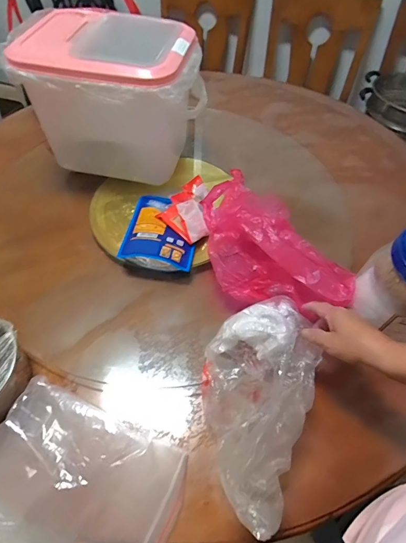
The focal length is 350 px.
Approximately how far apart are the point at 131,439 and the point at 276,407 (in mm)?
202

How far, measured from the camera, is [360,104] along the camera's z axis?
1.37 m

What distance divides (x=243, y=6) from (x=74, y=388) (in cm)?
136.6

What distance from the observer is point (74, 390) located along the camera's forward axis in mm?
548

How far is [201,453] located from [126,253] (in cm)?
34.6

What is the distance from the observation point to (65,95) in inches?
22.91

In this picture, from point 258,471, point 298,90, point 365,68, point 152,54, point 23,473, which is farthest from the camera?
point 365,68

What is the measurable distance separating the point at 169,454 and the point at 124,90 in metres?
0.55

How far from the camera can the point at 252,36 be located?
1329 millimetres

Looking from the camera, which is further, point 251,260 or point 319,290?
point 251,260

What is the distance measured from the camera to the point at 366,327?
446 millimetres

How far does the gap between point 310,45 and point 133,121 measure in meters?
1.07

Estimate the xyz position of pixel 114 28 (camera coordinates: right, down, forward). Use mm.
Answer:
(-151, -411, 591)

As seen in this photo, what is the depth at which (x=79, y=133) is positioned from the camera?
65.6 centimetres

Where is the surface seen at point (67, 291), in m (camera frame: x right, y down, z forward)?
(-0.263, 0.038, 0.680)

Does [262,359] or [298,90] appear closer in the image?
[262,359]

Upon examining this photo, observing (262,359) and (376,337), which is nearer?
(376,337)

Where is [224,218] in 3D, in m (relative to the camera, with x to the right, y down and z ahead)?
(0.035, -0.089, 0.588)

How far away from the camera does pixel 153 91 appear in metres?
0.55

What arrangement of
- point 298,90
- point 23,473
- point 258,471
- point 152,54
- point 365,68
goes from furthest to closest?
point 365,68 > point 298,90 > point 152,54 > point 23,473 > point 258,471

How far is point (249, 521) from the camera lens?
373 millimetres

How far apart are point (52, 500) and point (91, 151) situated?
591mm

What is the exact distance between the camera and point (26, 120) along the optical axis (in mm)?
835
